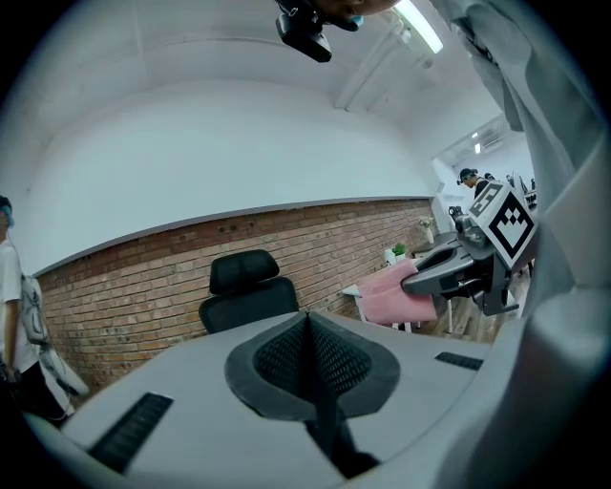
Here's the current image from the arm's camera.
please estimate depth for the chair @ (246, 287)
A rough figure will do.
0.81m
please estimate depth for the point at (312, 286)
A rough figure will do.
1.09m
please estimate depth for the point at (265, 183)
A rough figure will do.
1.00m
